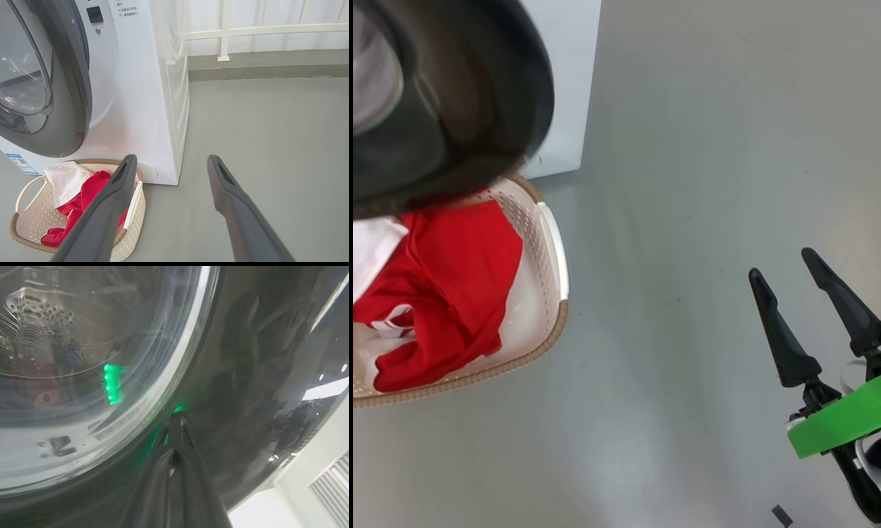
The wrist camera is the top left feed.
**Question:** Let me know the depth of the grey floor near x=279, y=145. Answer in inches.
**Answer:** 26.8

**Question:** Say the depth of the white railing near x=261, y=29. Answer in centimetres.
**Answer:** 111.0

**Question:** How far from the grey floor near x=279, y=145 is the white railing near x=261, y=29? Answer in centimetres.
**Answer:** 79.1

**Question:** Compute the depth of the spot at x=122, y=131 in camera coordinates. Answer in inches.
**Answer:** 17.2

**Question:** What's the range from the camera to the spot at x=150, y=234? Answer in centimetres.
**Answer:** 46.6

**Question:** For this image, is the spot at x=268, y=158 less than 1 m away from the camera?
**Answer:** yes

